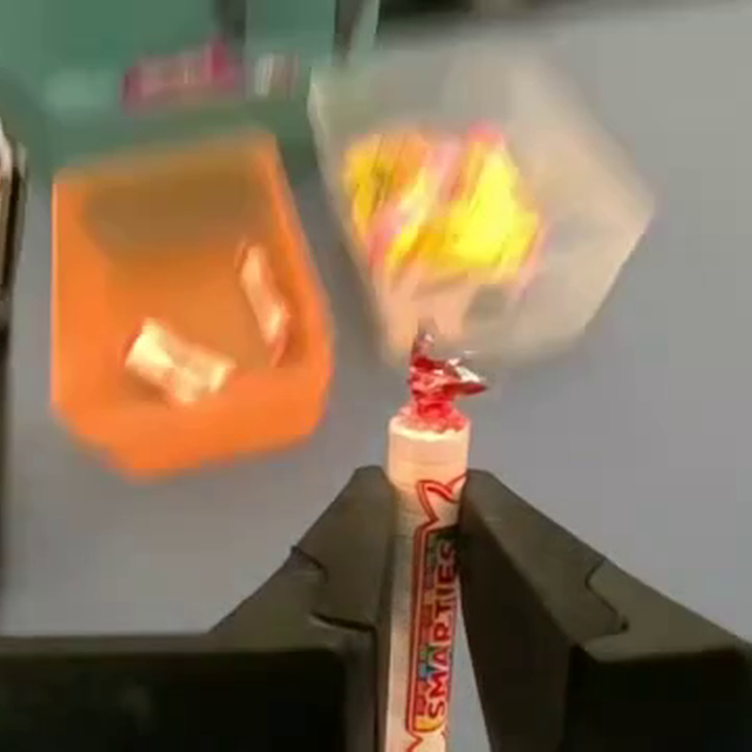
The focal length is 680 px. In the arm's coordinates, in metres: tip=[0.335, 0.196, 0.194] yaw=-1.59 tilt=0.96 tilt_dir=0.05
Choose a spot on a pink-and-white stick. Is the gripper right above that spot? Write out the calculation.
Pink-and-white stick: pixel (427, 606)
Going straight down, the gripper lands at: (437, 493)
Gap right in the image ≈ -0.003 m
Gap up in the image ≈ -0.017 m
Image right, in the arm's axes = (cos(yaw), sin(yaw)) = (cos(-1.59), sin(-1.59)) = (-0.019, -1.000)
Image up, in the arm's axes = (-sin(yaw), cos(yaw)) = (1.000, -0.019)
Move = gap right · image right + gap up · image up = -0.003 · (-0.019, -1.000) + (-0.017) · (1.000, -0.019) = (-0.017, 0.003) m
Goal = tip + move = (0.335, 0.196) + (-0.017, 0.003) = (0.318, 0.199) m
Length of the move = √((-0.017)² + 0.003²) = 0.017 m
Lined up (within 0.02 m)? 0.017 < 0.02, so yes
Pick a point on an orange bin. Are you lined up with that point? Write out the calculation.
Orange bin: pixel (186, 314)
Going straight down, the gripper lands at: (437, 493)
Gap right in the image ≈ -0.143 m
Gap up in the image ≈ 0.213 m
Image right, in the arm's axes = (cos(yaw), sin(yaw)) = (cos(-1.59), sin(-1.59)) = (-0.019, -1.000)
Image up, in the arm's axes = (-sin(yaw), cos(yaw)) = (1.000, -0.019)
Move = gap right · image right + gap up · image up = -0.143 · (-0.019, -1.000) + 0.213 · (1.000, -0.019) = (0.216, 0.139) m
Goal = tip + move = (0.335, 0.196) + (0.216, 0.139) = (0.551, 0.335) m
Length of the move = √(0.216² + 0.139²) = 0.257 m
Lined up (within 0.02 m)? 0.257 ≥ 0.02, so no
